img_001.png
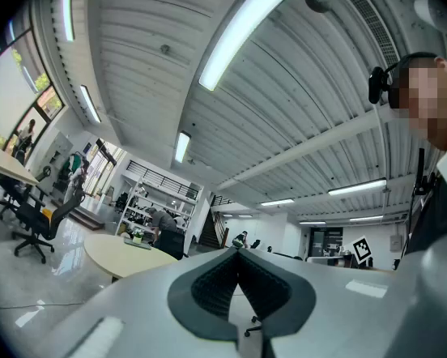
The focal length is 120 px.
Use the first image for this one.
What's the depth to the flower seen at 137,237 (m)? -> Somewhere near 1.2 metres.
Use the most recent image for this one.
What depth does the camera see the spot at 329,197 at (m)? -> That's 2.6 metres.
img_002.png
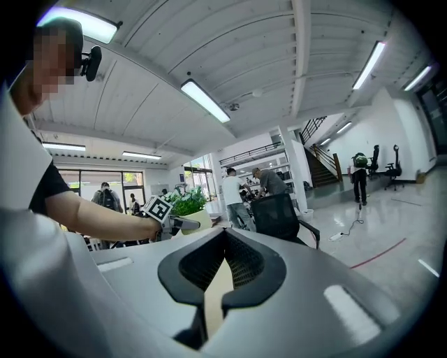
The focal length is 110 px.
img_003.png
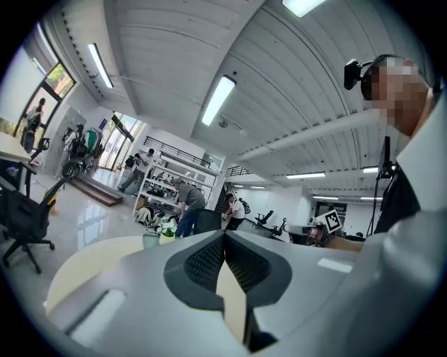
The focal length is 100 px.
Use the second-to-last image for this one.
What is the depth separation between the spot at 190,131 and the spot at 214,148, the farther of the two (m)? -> 1.0 metres behind.
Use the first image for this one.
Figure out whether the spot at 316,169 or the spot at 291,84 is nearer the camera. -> The spot at 291,84, it seems.
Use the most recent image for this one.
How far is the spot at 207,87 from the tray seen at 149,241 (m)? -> Looks like 2.0 metres.
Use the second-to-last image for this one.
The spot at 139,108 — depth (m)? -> Approximately 1.4 metres.
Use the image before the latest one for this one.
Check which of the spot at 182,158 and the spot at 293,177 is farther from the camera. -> The spot at 182,158 is deeper.
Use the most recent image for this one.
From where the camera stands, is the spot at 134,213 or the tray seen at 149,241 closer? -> Should be the tray seen at 149,241.
